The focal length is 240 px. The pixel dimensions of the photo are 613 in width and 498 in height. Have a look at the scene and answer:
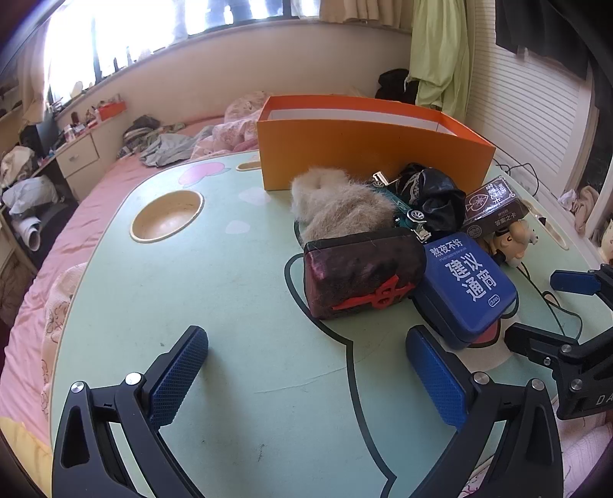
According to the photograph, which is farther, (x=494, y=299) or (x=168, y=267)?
(x=168, y=267)

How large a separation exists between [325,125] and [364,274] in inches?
4.90

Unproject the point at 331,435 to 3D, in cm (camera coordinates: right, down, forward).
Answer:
(1.1, 7.5, 8.1)

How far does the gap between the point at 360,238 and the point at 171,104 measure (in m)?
1.575

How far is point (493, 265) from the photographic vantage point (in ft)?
0.386

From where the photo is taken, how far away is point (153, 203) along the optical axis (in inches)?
8.14

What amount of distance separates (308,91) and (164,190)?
130.0cm

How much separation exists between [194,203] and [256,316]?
5.56 inches

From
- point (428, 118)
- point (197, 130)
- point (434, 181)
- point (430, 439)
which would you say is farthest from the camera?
point (197, 130)

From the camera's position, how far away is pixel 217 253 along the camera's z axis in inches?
6.13

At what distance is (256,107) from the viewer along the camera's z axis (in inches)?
37.31

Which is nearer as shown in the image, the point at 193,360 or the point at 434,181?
the point at 193,360

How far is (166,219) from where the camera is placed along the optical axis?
0.632ft

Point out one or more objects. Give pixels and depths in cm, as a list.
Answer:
- maroon pouch [362,276]: 9.7 cm

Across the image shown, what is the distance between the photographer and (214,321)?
120 millimetres

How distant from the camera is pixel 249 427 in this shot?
83 mm

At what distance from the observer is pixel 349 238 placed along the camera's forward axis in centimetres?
10.7

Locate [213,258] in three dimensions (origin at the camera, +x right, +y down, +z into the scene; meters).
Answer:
(-0.064, -0.001, 0.153)
